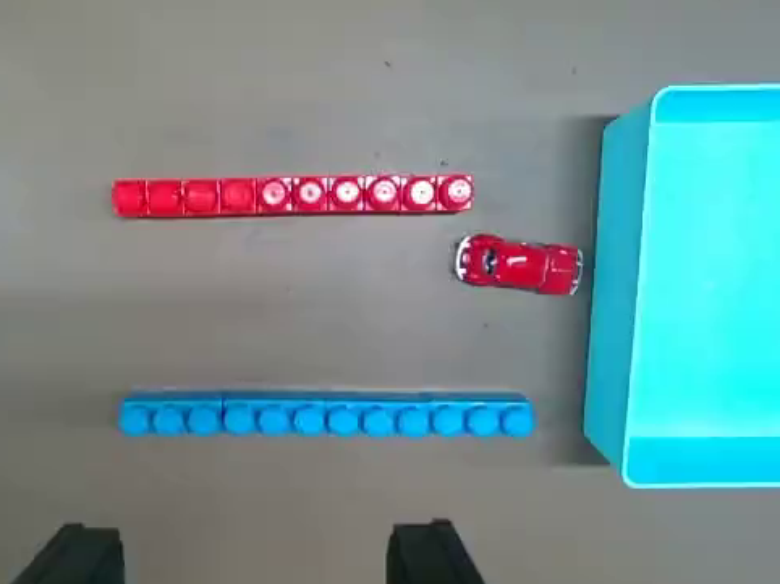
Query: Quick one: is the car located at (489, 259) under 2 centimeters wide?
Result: nope
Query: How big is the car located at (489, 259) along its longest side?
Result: At full length, the car located at (489, 259) measures close to 113 millimeters.
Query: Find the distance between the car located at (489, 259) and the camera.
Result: The estimated depth of the car located at (489, 259) from the camera is 565 millimeters.
